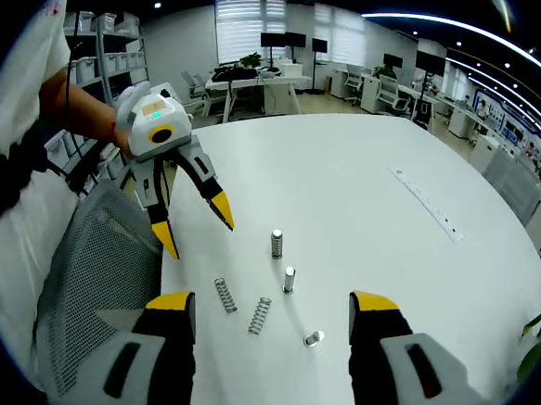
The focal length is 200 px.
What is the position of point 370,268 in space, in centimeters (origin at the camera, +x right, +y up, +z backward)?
(16.0, -10.6, -27.1)

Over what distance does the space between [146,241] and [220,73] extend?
2234 millimetres

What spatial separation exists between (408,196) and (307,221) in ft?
0.92

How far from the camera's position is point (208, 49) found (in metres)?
3.19

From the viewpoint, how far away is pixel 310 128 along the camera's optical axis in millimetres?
678

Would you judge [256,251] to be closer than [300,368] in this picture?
No

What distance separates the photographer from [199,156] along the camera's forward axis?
233mm

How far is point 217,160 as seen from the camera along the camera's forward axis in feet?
1.71

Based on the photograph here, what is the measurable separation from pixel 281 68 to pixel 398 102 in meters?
2.21

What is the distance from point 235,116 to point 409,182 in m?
2.60

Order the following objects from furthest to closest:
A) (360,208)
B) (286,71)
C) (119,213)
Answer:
(286,71), (360,208), (119,213)

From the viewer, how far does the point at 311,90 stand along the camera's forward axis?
4.24 metres

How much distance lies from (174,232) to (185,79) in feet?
12.33

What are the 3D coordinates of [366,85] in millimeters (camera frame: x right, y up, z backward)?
(1856, 2291, -2988)

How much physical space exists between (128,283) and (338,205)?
416 millimetres

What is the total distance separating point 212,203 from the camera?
233 millimetres

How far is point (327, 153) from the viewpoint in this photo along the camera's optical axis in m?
0.54

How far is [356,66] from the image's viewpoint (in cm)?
329.7

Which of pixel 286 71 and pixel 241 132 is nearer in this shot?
pixel 241 132

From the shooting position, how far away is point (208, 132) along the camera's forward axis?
2.270 feet

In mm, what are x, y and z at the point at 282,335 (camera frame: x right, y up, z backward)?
(15, -171, -208)

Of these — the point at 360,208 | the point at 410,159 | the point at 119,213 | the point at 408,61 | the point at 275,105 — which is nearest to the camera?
the point at 119,213

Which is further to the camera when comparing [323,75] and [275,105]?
[323,75]
